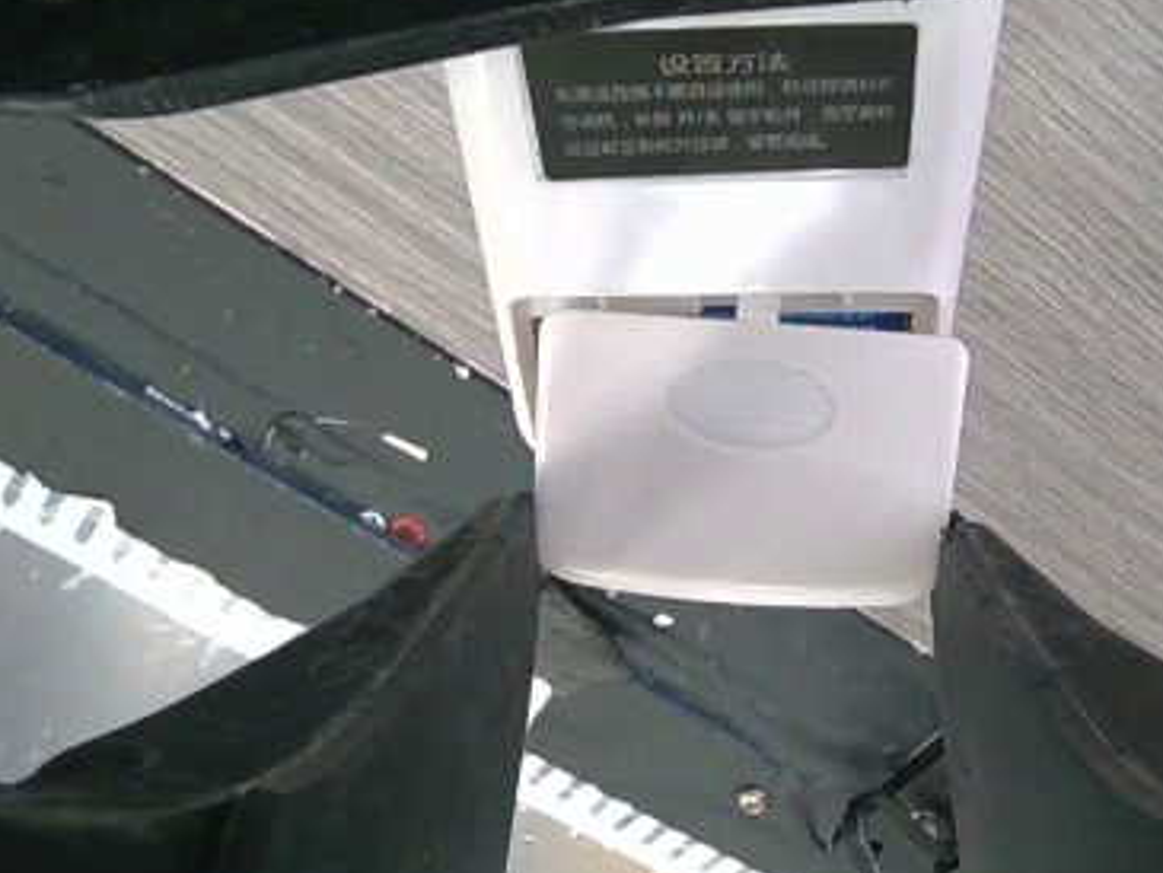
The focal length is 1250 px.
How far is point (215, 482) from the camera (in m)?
0.337
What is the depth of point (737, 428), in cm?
14.0
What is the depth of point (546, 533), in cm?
14.4
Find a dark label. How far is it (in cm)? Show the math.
Pixel: (794, 97)
Edge pixels: (532, 107), (914, 94)
Span in pixels = √((914 − 532)² + (107 − 94)²) = 382 px
Actual span ≈ 3.7 cm
Distance = focal length × actual span / span in pixels = 1250 × 3.7 / 382 = 12.1 cm
